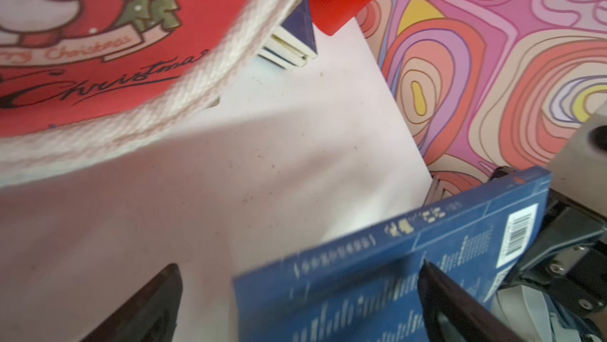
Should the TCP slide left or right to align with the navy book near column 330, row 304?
Right

